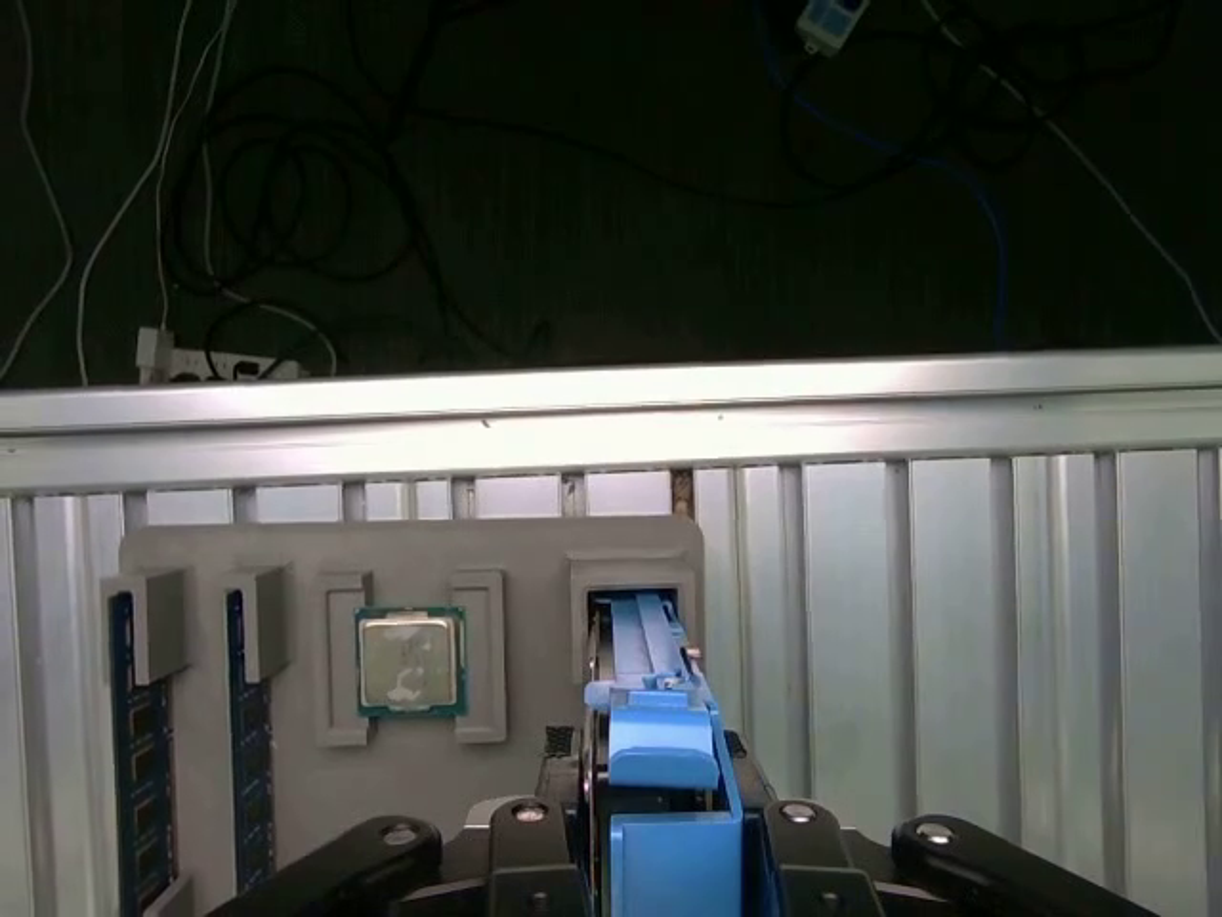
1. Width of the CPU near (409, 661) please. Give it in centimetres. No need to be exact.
4 centimetres
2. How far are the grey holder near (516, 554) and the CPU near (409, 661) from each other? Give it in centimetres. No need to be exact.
5 centimetres
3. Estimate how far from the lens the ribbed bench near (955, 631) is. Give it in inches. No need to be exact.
11 inches
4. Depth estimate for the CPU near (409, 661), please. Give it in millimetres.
255 millimetres
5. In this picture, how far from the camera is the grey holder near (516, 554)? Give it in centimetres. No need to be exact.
27 centimetres
